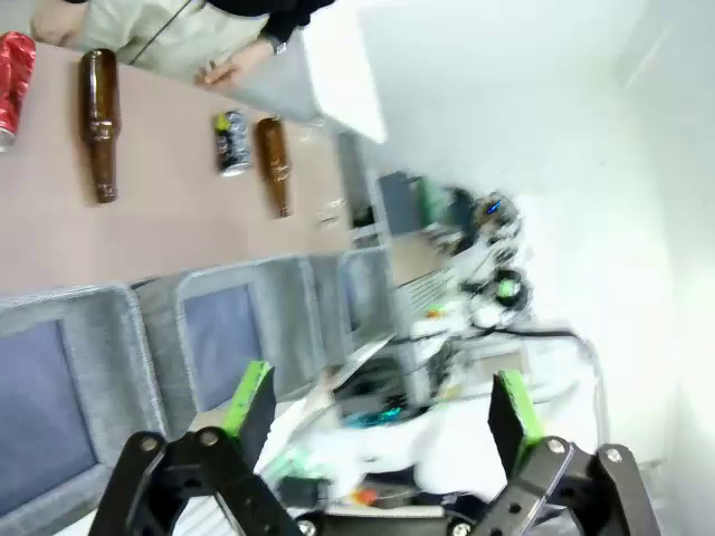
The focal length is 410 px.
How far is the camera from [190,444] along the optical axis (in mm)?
99

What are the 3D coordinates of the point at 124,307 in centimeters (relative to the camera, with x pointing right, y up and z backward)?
(-21.1, -3.0, -32.4)

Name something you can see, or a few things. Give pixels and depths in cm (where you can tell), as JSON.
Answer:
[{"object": "red can", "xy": [12, 74]}, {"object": "silver can", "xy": [232, 143], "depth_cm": 61.9}]

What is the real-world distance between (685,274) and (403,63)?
2856mm

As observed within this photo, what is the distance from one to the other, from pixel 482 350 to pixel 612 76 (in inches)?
106.27

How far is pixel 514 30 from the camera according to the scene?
2.360 meters

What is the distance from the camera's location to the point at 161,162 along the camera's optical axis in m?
0.514

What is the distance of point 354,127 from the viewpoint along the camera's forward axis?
4.321 ft

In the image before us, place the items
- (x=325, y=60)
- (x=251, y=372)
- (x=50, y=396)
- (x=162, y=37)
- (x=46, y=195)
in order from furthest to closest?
(x=325, y=60) > (x=162, y=37) > (x=46, y=195) > (x=50, y=396) > (x=251, y=372)

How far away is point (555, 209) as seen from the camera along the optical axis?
10.466 feet

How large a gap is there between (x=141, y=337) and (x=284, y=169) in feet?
1.604

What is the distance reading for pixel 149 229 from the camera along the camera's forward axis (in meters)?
0.482

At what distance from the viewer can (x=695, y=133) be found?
2136mm

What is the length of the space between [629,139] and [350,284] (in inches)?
128.45

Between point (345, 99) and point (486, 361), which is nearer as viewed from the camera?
point (345, 99)

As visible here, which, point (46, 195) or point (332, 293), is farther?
point (332, 293)

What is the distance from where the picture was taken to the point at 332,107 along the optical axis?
45.78 inches

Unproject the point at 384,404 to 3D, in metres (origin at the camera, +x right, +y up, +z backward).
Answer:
(0.143, -0.687, -2.051)
